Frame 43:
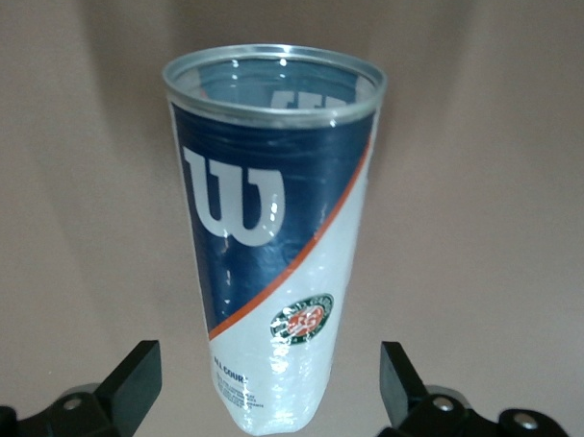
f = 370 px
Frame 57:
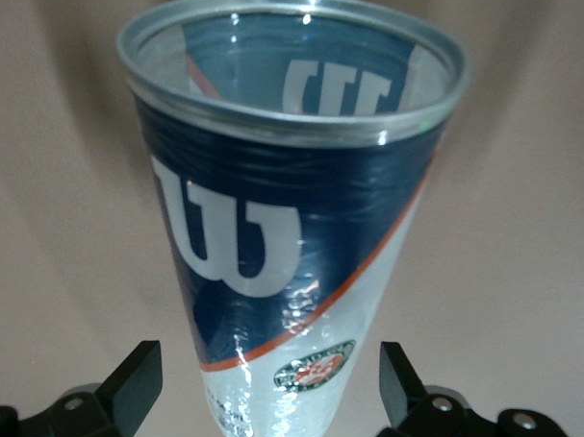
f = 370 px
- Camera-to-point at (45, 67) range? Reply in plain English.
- By my estimate, the point at (45, 67) is 4.8 inches from the camera.
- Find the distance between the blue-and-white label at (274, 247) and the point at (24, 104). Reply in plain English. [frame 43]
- The distance from the blue-and-white label at (274, 247) to the point at (24, 104) is 5.3 inches.
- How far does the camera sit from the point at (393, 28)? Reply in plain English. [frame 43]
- The distance from the camera to the point at (393, 28) is 6.2 inches.
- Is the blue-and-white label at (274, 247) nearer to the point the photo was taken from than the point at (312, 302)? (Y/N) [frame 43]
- Y
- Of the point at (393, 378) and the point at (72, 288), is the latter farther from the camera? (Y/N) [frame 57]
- Y
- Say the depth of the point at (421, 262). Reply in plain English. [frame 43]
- The range from the camera to the point at (421, 262) is 9.5 inches.
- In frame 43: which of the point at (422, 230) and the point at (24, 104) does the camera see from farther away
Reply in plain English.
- Of the point at (422, 230) and the point at (24, 104), the one sitting further away is the point at (422, 230).
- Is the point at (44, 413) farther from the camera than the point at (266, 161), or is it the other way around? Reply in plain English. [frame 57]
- Comparing how far the point at (44, 413) and the point at (266, 161) are from the camera, the farther is the point at (44, 413).
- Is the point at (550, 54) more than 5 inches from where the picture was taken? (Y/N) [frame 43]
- Y
